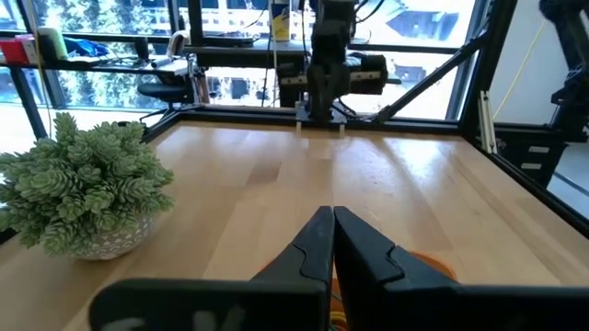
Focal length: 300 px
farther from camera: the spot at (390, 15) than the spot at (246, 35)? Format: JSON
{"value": true}
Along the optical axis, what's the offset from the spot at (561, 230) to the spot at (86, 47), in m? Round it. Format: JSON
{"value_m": 1.8}
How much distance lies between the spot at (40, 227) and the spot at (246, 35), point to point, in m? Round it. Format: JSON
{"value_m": 1.1}
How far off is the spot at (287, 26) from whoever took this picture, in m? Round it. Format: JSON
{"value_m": 1.2}
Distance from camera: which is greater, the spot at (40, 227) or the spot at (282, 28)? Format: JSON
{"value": "spot at (282, 28)"}
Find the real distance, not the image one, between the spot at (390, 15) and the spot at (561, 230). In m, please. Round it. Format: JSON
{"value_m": 2.7}
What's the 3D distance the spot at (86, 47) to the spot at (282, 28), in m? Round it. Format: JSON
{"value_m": 1.9}
